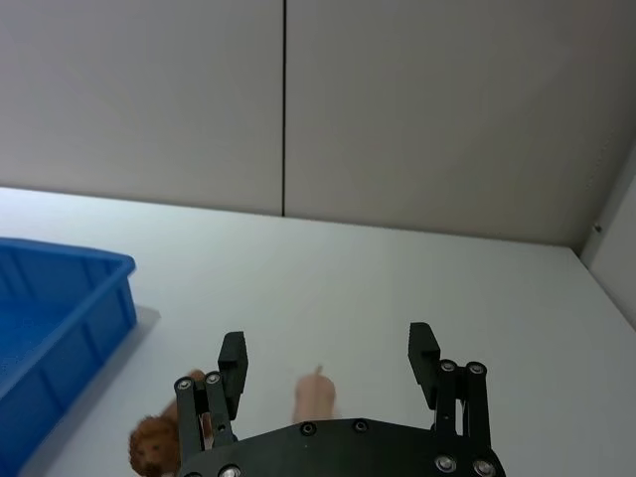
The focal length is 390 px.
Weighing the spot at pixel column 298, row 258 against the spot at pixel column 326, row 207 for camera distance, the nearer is the spot at pixel column 298, row 258.
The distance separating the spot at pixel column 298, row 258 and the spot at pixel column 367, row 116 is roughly 0.21 meters.
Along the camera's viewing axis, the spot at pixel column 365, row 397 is 0.33 meters out.
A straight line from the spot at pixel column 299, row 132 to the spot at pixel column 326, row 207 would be 0.12 meters long.
